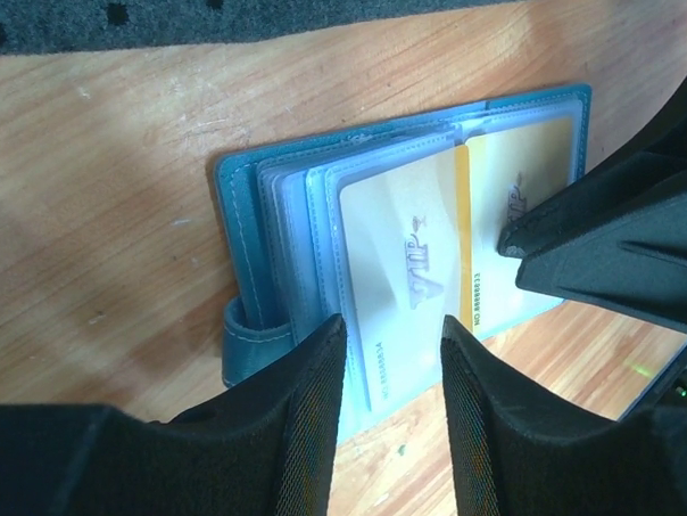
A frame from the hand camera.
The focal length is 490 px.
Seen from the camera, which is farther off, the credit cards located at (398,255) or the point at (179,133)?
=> That would be the credit cards located at (398,255).
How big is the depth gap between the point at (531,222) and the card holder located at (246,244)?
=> Roughly 0.044 m farther from the camera.
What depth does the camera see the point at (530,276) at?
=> About 0.166 m from the camera.
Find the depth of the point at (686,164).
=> Around 0.169 m.
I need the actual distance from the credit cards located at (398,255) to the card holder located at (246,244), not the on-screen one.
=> About 0.046 m.
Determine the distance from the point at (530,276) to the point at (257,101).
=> About 0.105 m.
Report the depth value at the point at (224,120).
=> Somewhere near 0.131 m.
